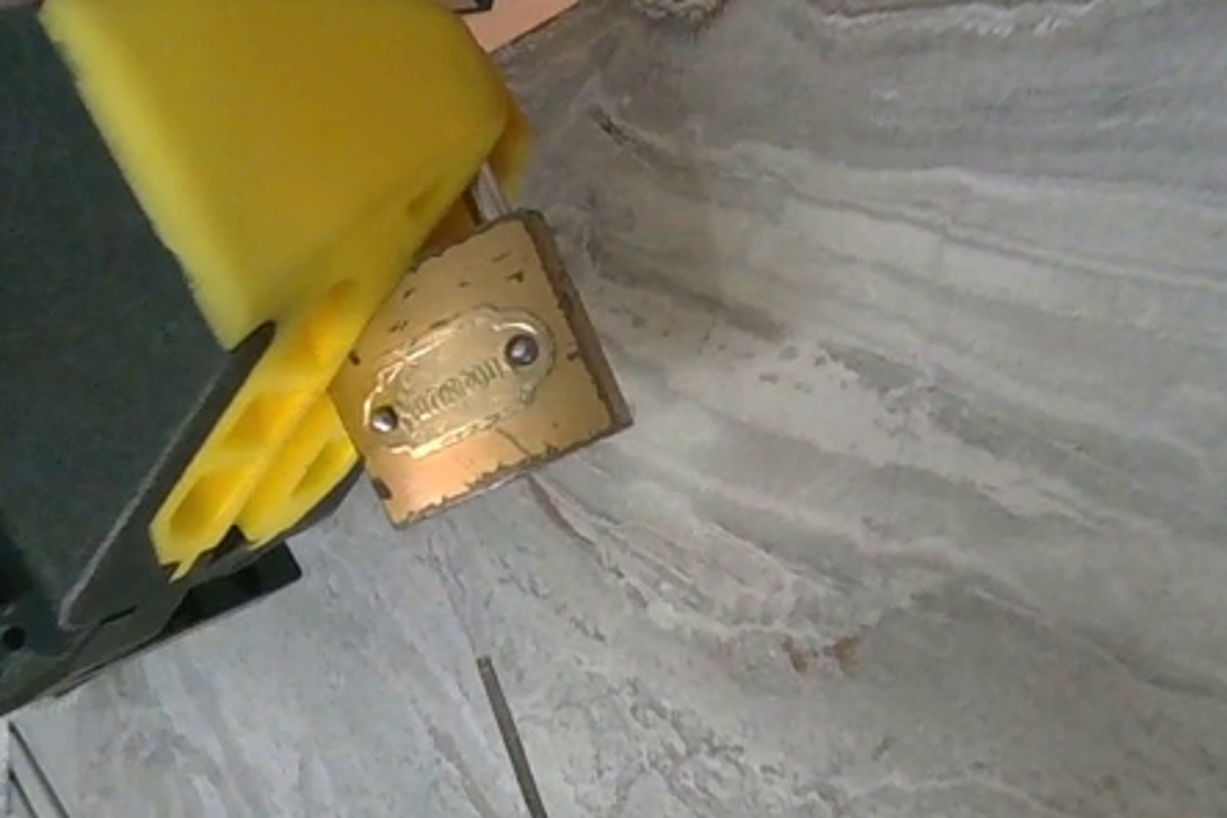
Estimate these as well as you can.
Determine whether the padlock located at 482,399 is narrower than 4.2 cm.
Yes.
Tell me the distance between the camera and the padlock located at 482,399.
Roughly 9.1 cm.
